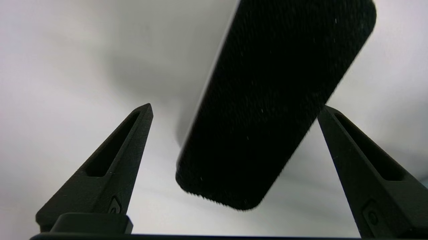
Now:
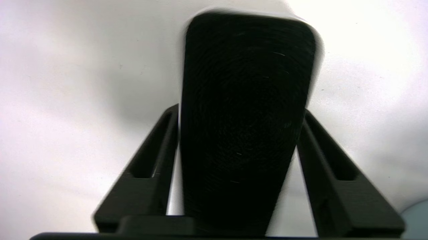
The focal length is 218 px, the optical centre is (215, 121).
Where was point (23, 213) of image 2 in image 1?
[53, 174]
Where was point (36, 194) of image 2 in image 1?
[66, 156]
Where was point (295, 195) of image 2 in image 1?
[313, 166]
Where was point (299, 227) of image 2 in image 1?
[315, 199]
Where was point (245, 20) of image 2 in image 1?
out of view
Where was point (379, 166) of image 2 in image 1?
[402, 139]
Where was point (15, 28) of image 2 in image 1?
out of view
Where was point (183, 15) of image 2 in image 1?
out of view
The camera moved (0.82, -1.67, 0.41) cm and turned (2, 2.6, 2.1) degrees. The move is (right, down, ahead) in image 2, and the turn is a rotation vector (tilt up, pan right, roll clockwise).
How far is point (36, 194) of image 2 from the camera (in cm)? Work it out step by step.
Match in image 1: (66, 156)
Lens distortion: small
Corrected for the turn = (66, 156) rotated by (-2, -2.6, -2.1) degrees = (52, 171)
Shift in y = 171 - 194 = -23 px
Pixels from centre = 171 - 121 = 50 px
Depth = (focal length · move down - pixels from centre · move ahead) / shift = (218 · (-1.67) - 50 · 0.41) / (-23) = (-364.06 - 20.5) / (-23) = -384.56 / (-23) = 16.7 cm
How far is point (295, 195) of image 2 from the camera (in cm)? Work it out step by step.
Match in image 1: (313, 166)
Lens distortion: small
Corrected for the turn = (313, 166) rotated by (-2, -2.6, -2.1) degrees = (304, 170)
Shift in y = 170 - 195 = -25 px
Pixels from centre = 170 - 121 = 49 px
Depth = (focal length · move down - pixels from centre · move ahead) / shift = (218 · (-1.67) - 49 · 0.41) / (-25) = (-364.06 - 20.09) / (-25) = -384.15 / (-25) = 15.4 cm
